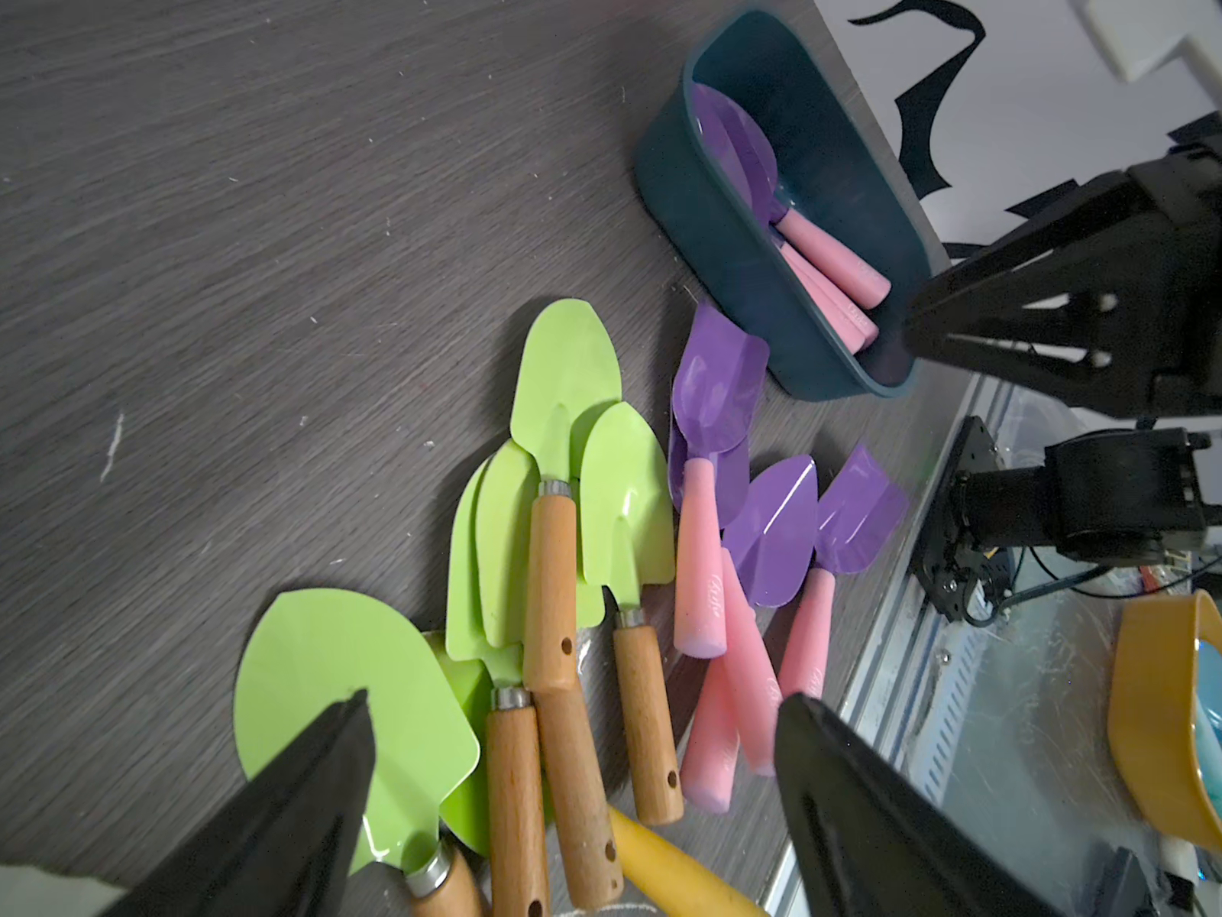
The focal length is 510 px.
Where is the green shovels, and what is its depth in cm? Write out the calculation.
Position in the image: (565, 380)
Endpoints: (525, 675), (582, 300)
Span in the image = sqrt((582 - 525)^2 + (675 - 300)^2) = 379 px
Real span: about 18.6 cm
Depth = focal length * real span / span in the image = 510 * 18.6 / 379 = 25.0 cm
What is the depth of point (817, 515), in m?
0.36
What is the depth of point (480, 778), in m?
0.21
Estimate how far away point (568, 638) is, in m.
0.21
